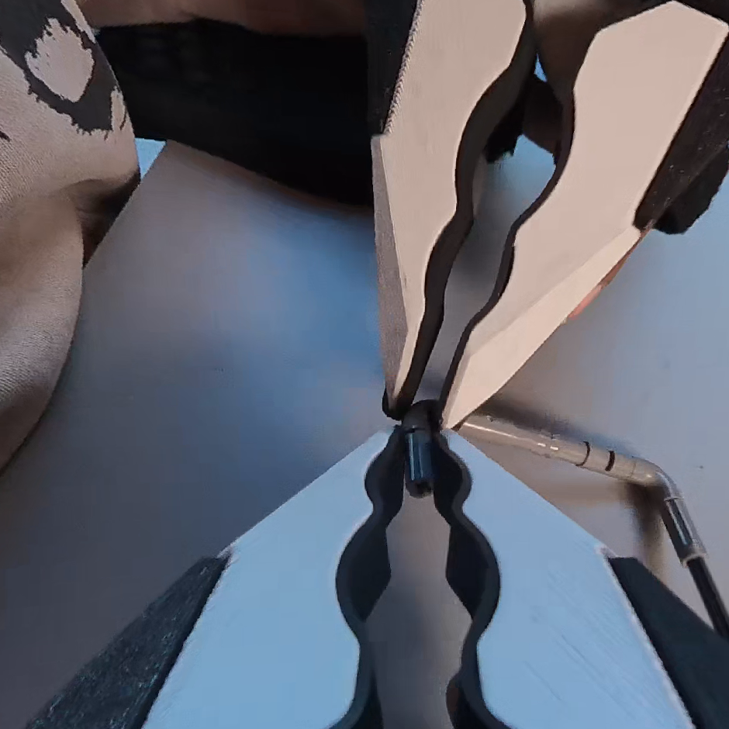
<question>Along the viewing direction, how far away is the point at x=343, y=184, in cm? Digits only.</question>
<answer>26.1</answer>
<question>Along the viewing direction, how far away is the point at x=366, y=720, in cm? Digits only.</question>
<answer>6.5</answer>
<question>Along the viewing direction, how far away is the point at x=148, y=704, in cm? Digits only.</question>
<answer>6.8</answer>
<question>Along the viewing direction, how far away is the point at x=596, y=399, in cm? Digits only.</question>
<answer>20.2</answer>
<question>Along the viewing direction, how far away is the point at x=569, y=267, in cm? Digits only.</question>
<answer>14.2</answer>
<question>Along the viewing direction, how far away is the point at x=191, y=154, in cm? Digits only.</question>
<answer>28.7</answer>
